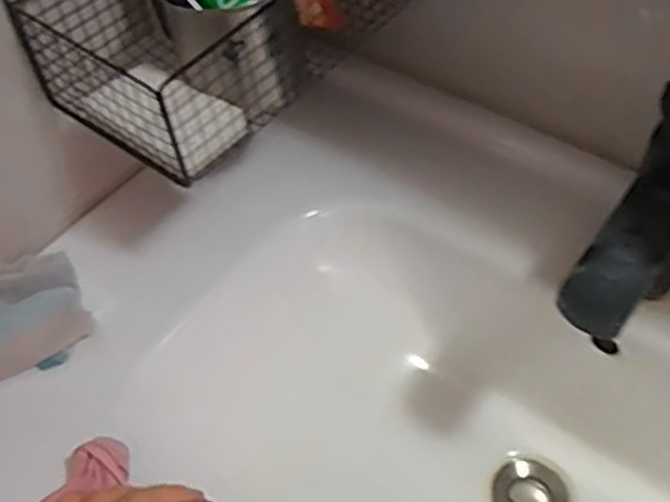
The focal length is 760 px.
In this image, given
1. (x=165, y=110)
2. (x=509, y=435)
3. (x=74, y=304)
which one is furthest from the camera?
(x=509, y=435)

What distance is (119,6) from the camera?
0.57m

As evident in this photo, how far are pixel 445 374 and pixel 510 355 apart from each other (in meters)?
0.06

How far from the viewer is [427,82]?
2.240ft

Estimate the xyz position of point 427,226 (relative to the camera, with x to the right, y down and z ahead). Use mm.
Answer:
(79, -21, 646)

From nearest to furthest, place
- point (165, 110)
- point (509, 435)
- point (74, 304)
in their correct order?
point (165, 110)
point (74, 304)
point (509, 435)

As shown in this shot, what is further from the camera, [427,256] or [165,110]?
[427,256]

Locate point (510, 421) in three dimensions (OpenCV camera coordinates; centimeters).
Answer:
(14.5, 14.0, 63.3)

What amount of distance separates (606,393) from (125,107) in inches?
16.58

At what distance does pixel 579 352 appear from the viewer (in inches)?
24.42

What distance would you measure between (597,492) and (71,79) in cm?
50.2

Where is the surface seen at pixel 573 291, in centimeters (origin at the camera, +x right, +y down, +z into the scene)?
(13.9, 2.3, 44.0)

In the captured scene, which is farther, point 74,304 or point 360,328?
point 360,328

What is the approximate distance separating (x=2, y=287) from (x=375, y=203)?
30.1cm

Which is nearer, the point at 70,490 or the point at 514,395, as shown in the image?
the point at 70,490

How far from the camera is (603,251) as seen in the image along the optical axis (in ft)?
1.48

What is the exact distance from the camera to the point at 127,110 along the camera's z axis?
1.587ft

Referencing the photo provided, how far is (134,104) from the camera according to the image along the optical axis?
1.548 feet

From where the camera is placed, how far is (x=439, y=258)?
64.4cm

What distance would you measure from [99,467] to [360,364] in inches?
8.94

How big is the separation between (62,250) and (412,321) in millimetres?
294

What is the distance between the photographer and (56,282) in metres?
0.58

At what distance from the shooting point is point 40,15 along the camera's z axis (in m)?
0.52
